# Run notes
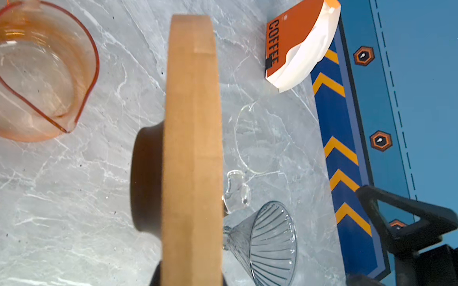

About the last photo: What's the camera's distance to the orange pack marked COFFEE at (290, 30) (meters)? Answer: 0.522 m
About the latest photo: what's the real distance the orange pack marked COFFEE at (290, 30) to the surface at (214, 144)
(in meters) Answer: 0.524 m
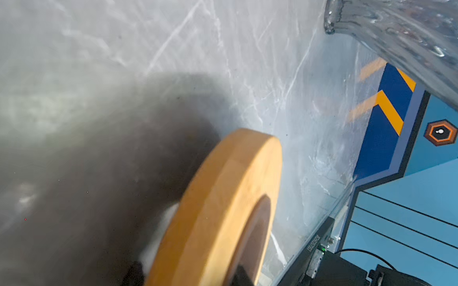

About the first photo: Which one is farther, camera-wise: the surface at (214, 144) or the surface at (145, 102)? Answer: the surface at (145, 102)
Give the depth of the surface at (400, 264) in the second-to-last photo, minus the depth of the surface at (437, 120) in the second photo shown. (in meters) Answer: -0.261 m
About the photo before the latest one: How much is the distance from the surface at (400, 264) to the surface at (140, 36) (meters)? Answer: 0.375 m
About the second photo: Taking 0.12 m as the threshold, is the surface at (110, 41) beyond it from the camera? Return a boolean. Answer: false
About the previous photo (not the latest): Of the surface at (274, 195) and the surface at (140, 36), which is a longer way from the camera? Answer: the surface at (274, 195)
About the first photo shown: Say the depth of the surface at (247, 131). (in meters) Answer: 0.484 m
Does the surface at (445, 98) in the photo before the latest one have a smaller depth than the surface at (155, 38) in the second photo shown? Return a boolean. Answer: false
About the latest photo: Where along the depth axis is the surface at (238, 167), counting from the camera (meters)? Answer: 0.074 m
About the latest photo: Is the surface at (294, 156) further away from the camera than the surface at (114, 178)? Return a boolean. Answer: true
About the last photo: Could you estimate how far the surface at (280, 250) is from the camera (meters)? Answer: 0.265 m
